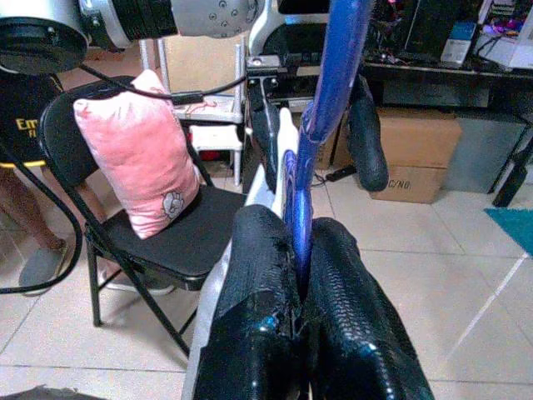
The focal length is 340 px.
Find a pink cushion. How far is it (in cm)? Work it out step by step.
Pixel: (134, 137)
Edges: (116, 97), (175, 217)
Span in the image = sqrt((175 - 116)^2 + (217 - 97)^2) = 134 px
Physical span ≈ 33.8 cm
Distance from the camera = focal length * physical span / span in the image = 340 * 33.8 / 134 = 85.8 cm
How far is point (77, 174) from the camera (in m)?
0.812
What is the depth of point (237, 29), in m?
0.263
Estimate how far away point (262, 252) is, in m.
0.069
